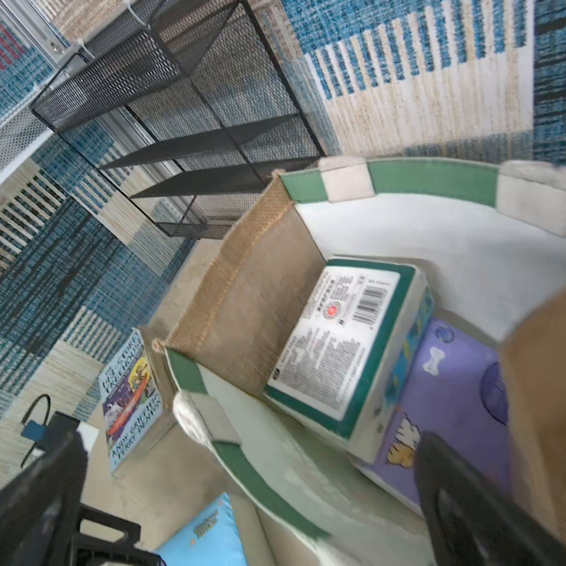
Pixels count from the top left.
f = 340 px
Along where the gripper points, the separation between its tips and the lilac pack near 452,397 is 137 millimeters.
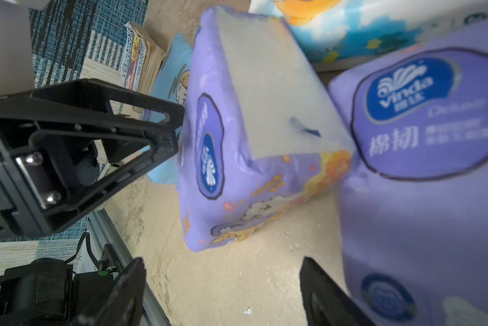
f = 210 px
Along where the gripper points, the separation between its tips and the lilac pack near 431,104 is 8 millimeters.
